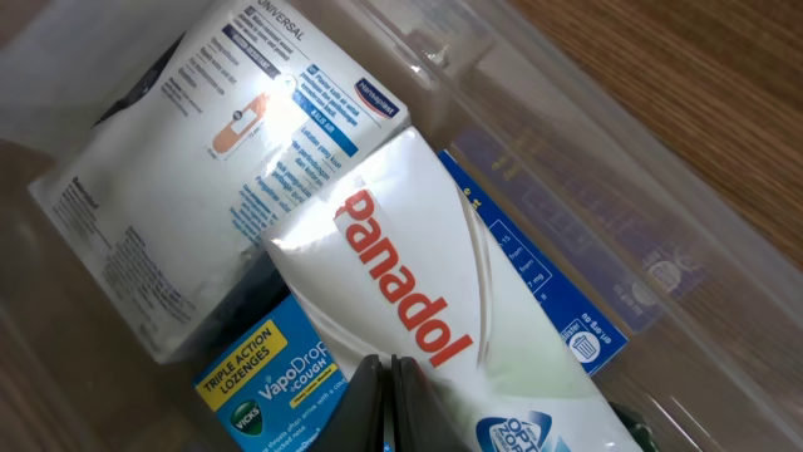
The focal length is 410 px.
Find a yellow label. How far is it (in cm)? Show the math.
Pixel: (260, 347)
Edges: (205, 399), (278, 330)
Size in the image = √((278 - 205)² + (399 - 330)²) = 100 px
Physical size ≈ 3.2 cm
Distance from the camera = focal length × physical size / size in the image = 410 × 3.2 / 100 = 13.1 cm
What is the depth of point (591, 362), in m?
0.119
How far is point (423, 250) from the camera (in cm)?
9.6
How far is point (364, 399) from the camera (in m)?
0.069
